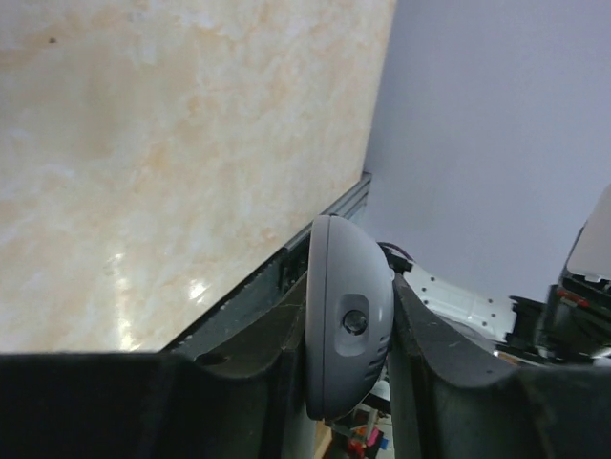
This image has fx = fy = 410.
**How far is the spot at (410, 432) from me, looking through this camera?
a. 139 mm
b. 478 mm
c. 257 mm
d. 75 mm**
d

**Could you tell me how far apart the spot at (447, 67) and the spot at (407, 96) really are?
a. 142 mm
b. 60 mm
c. 220 mm
d. 92 mm**
d

**What's the camera's distance to the spot at (407, 96)?
a. 800 mm
b. 1240 mm**
a

**Which is the far one, the spot at (264, 66) or the spot at (389, 182)?
a. the spot at (389, 182)
b. the spot at (264, 66)**
a

**Is the spot at (225, 347) more distant from the camera than 49 mm?
a. Yes
b. No**
a

**What's the distance from my viewpoint to the spot at (571, 224)?
a. 750 mm
b. 1129 mm
c. 2555 mm
d. 1698 mm**
a

